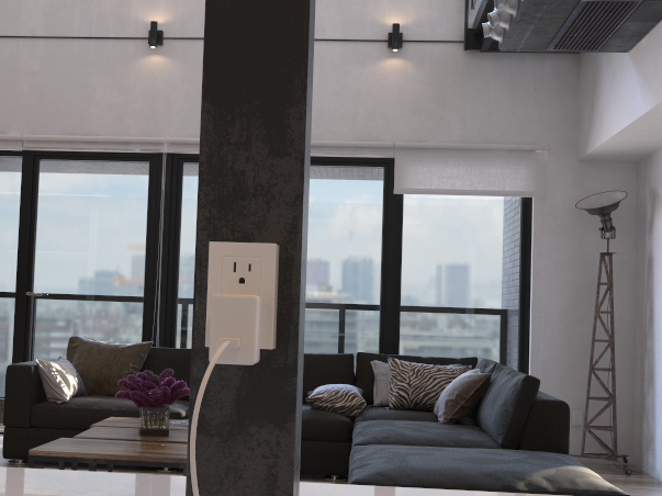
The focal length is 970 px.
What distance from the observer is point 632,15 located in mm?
4897

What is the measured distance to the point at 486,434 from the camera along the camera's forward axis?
4995mm

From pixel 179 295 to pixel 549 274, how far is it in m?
2.58

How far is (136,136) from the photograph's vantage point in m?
6.89

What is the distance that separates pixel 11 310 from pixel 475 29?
382 centimetres

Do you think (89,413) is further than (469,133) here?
No

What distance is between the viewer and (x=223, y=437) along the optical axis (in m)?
0.89

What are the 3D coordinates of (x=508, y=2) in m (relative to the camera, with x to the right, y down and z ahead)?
(0.89, -1.23, 4.95)

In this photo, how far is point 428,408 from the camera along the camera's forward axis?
5838mm

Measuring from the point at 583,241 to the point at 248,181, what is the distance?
6.12 metres

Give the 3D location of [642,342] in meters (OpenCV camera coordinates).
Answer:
(2.04, 0.62, 6.51)

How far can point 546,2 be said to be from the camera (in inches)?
187

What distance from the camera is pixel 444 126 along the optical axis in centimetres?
684

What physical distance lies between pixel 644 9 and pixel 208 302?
441 cm

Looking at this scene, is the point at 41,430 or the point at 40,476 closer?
the point at 40,476

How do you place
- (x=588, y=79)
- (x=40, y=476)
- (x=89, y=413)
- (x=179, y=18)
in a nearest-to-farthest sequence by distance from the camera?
(x=40, y=476) → (x=89, y=413) → (x=588, y=79) → (x=179, y=18)

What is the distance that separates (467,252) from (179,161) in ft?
7.02

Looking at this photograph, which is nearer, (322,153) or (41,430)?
(41,430)

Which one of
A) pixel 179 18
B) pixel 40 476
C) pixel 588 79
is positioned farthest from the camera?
pixel 179 18

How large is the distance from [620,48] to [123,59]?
3423 millimetres

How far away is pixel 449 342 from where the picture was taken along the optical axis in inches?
268

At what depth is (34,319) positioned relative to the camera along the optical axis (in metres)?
6.91

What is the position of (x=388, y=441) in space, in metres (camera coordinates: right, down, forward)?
(0.27, 0.91, 4.58)
